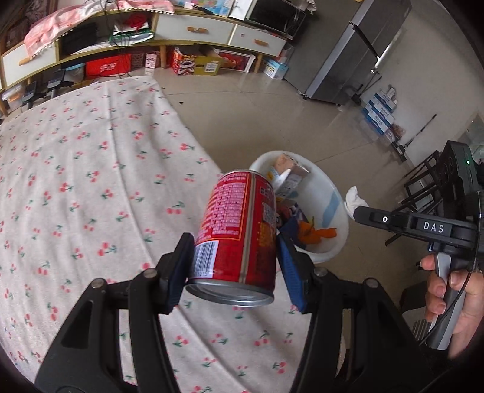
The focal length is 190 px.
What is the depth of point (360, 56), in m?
1.012
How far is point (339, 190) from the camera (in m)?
0.835
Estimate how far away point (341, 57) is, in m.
0.962
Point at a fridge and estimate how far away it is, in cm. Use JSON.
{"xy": [338, 68], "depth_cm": 107.9}
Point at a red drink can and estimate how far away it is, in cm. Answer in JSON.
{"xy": [232, 269], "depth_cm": 8.1}
